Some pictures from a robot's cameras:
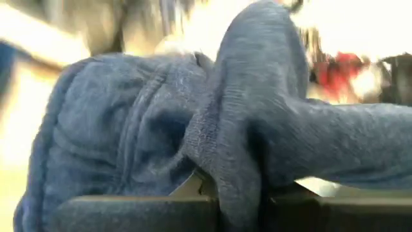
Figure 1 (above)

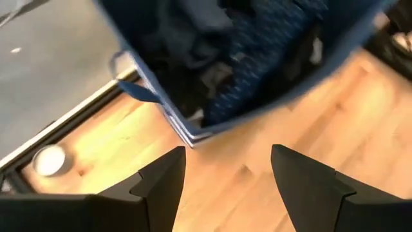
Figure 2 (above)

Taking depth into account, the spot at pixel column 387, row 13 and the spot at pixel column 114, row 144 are 0.746 m apart.
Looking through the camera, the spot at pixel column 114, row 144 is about 0.463 m away.
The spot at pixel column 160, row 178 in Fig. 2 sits 0.068 m from the camera.
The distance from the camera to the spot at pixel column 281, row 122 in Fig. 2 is 0.521 m.
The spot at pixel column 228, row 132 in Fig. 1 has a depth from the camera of 0.072 m.
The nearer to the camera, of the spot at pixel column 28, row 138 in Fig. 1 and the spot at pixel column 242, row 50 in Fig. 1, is the spot at pixel column 242, row 50 in Fig. 1.
